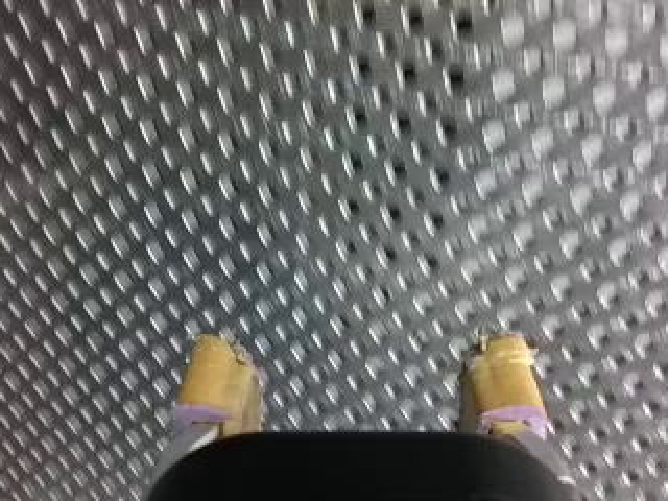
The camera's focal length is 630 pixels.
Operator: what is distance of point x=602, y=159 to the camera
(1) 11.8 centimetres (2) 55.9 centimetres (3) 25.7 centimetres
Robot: 3
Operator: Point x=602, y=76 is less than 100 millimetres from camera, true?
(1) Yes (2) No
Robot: 2
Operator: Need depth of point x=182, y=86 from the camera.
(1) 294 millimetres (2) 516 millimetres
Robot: 1
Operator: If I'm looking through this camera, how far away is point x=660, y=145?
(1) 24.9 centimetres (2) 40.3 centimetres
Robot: 1
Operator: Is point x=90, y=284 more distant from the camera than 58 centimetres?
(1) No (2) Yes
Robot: 1
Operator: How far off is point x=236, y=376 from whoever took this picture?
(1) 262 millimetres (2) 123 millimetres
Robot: 2
